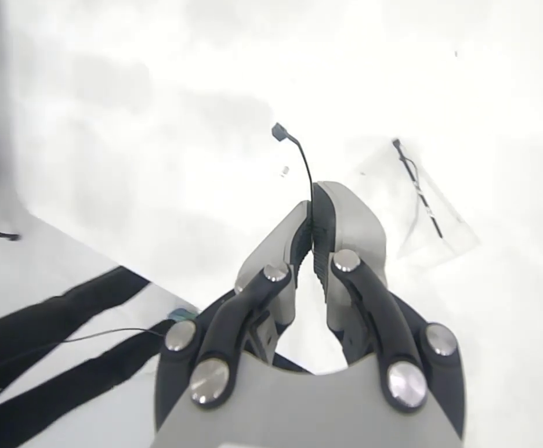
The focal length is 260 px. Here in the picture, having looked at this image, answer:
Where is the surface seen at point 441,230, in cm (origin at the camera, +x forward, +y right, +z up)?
(19.3, 13.9, -0.5)

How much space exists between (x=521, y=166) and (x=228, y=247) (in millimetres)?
280

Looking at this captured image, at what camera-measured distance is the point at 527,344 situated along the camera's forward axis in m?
0.183

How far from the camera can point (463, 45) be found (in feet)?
0.507

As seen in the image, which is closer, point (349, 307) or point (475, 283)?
point (349, 307)

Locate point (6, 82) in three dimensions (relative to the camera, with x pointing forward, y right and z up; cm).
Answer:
(43.7, -39.4, 21.9)

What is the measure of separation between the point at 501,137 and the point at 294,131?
165 mm

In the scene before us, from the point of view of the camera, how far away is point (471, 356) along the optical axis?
206 millimetres

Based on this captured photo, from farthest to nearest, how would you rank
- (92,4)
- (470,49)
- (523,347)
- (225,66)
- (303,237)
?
(92,4) → (225,66) → (523,347) → (470,49) → (303,237)

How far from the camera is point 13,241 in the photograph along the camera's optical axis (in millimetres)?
2256

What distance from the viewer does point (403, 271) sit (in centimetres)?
21.7

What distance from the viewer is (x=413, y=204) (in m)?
0.199

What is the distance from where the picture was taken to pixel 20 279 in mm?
2351

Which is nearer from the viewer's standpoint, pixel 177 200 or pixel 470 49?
pixel 470 49

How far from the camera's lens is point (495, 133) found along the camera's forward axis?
15.9 centimetres

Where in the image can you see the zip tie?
(301,156)

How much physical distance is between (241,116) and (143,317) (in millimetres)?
1696

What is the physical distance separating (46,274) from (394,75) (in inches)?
103.42
